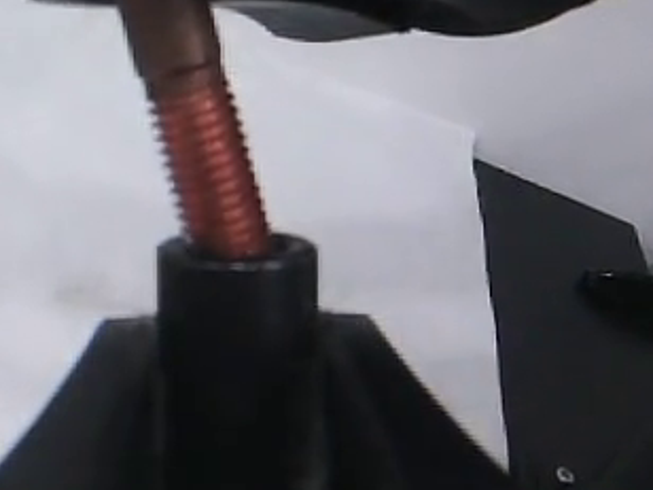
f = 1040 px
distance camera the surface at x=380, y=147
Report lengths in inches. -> Somewhere near 26.7 inches.
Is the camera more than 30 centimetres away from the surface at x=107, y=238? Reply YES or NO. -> YES
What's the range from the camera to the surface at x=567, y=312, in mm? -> The surface at x=567, y=312 sits about 625 millimetres away.
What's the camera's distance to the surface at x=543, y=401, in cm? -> Close to 55.3 centimetres.
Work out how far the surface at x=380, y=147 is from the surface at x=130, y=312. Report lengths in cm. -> Around 25.8 centimetres.
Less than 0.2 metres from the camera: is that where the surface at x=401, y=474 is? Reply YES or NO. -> YES
